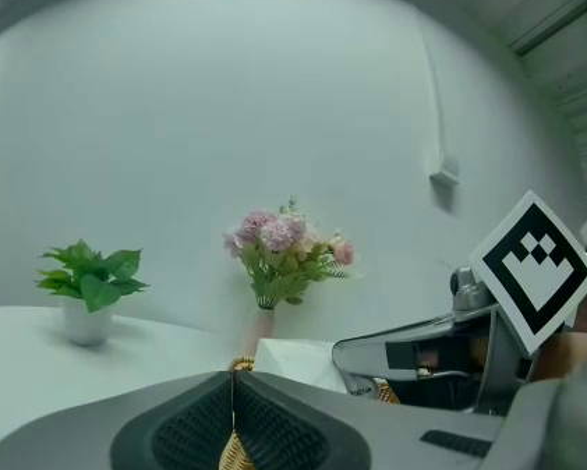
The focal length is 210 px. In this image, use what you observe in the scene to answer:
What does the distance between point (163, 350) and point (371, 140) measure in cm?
72.0

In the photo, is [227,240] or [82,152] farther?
[82,152]

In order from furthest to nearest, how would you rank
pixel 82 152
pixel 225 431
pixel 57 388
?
pixel 82 152
pixel 57 388
pixel 225 431

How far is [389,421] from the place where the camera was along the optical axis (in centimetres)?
5.3

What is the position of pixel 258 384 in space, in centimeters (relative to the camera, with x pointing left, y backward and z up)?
(1.3, -8.0, -6.7)

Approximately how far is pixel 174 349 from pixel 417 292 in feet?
2.14

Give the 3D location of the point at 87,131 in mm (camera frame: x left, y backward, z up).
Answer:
(573, -416, 345)

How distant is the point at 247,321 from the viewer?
481 millimetres

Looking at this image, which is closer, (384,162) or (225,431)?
(225,431)

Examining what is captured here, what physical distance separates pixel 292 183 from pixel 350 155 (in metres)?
0.18

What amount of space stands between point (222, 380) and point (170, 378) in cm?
28.1

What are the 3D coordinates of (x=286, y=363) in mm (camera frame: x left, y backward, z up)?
(1, -163, -110)

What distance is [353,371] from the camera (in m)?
0.16

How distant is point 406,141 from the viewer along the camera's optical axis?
61.0cm

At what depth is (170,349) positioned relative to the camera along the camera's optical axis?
1.075 ft

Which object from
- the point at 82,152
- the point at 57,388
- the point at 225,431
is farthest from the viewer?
the point at 82,152

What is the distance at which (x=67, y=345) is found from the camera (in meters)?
0.20

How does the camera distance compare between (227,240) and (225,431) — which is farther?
(227,240)

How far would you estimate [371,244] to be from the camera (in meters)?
0.56

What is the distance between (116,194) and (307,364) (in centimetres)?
58.5

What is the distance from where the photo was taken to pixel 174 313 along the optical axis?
0.44m

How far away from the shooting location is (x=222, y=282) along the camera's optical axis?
1.558 ft

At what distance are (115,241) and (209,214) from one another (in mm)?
269
